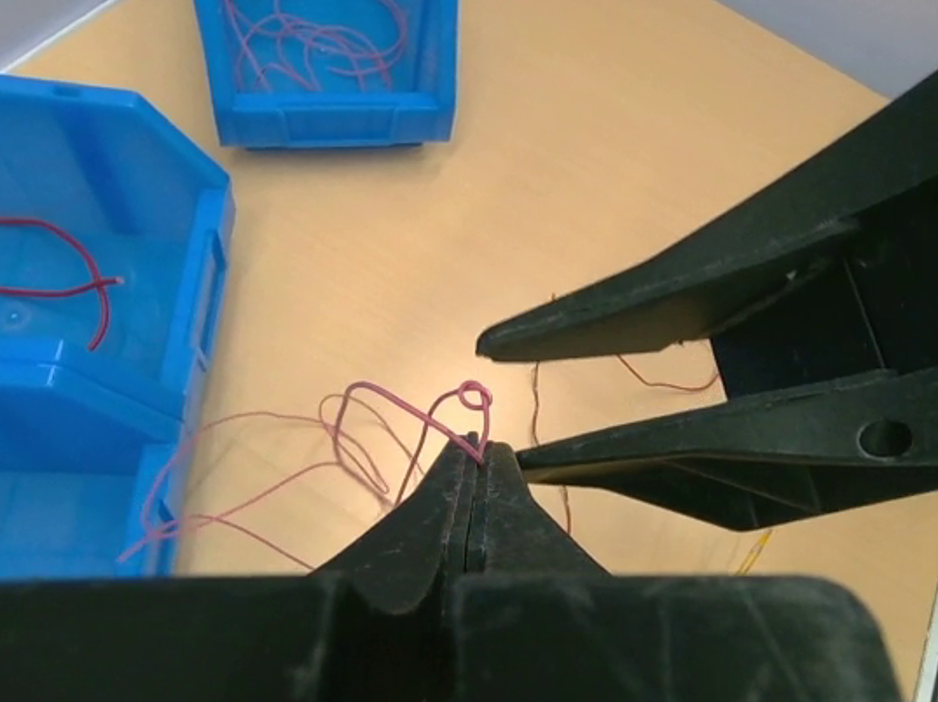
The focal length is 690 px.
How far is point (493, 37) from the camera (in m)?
0.566
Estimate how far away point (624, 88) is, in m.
0.574
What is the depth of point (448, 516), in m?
0.098
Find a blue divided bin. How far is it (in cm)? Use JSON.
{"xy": [318, 114], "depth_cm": 43.1}
